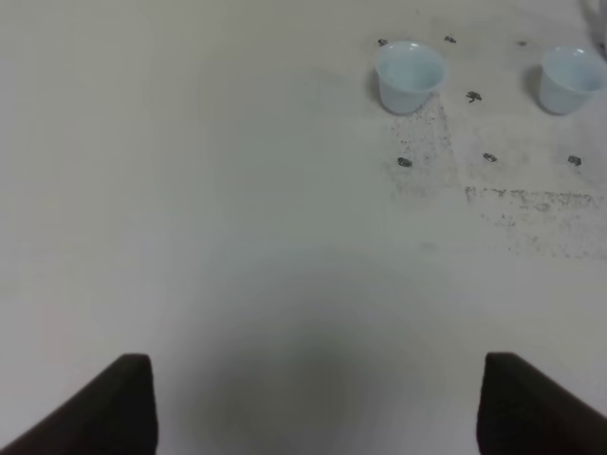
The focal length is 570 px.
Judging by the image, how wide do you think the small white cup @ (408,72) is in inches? 2in.
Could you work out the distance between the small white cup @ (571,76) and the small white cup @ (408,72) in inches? 6in.
